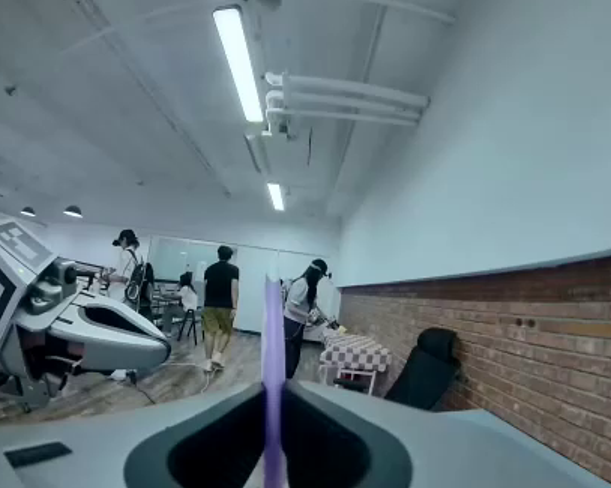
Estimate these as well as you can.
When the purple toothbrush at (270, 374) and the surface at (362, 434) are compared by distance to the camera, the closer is the surface at (362, 434).
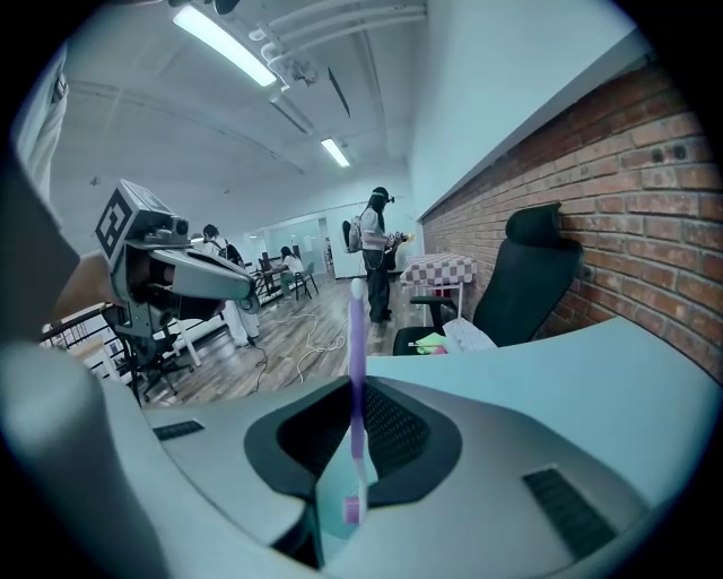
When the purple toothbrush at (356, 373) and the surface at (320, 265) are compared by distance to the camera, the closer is the purple toothbrush at (356, 373).
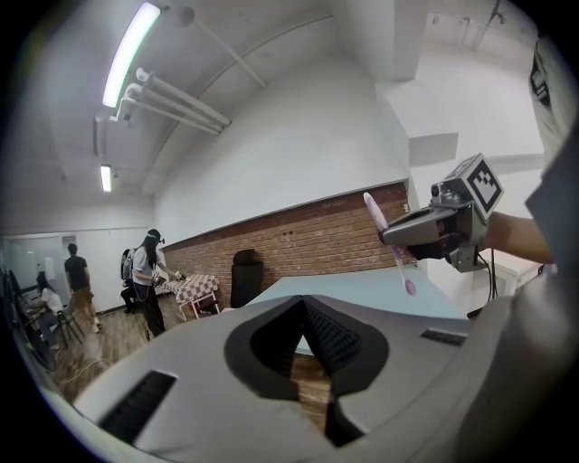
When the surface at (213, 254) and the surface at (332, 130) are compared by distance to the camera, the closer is the surface at (332, 130).
